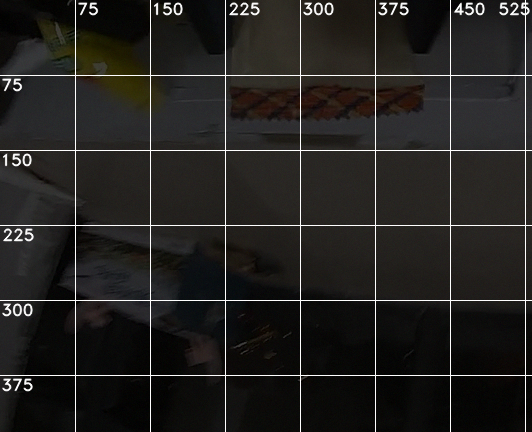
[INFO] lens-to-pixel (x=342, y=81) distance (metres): 0.120
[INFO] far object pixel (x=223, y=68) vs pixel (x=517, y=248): pixel (x=517, y=248)
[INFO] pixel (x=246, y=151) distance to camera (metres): 0.390
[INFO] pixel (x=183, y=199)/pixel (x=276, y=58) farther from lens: pixel (x=183, y=199)
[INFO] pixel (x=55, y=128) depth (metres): 0.521
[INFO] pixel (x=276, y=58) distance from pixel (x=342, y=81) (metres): 0.021
